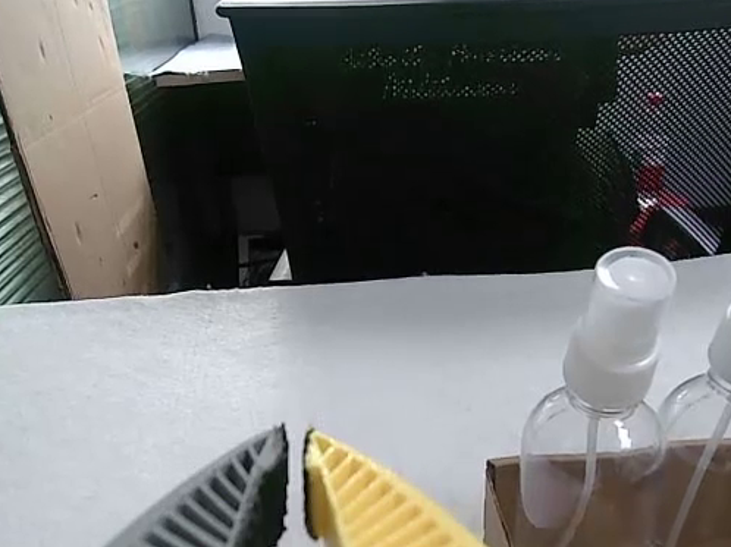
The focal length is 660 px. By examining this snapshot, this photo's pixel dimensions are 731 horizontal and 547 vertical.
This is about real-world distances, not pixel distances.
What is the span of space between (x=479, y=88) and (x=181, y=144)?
1.729 meters

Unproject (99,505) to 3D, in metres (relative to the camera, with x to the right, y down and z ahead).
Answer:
(-0.141, 0.123, 0.340)

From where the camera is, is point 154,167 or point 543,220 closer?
point 543,220

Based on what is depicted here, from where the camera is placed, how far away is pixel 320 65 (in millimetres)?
594

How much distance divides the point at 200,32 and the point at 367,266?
2286 mm

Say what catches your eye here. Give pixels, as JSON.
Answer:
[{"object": "dark mesh chair", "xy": [483, 128]}]

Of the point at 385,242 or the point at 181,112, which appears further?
the point at 181,112

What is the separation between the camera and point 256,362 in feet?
1.453

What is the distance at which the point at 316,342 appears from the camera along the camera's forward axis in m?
0.460

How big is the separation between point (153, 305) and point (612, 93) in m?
0.440

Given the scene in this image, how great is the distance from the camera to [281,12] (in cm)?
55.8

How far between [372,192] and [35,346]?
0.353 meters

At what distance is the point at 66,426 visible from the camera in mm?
405

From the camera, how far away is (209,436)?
382mm

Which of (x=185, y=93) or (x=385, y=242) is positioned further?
(x=185, y=93)

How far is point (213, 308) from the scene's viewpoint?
51.2 centimetres

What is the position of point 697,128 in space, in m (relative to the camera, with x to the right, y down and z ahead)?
(0.307, -0.134, 0.638)

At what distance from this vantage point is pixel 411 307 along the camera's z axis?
0.499m
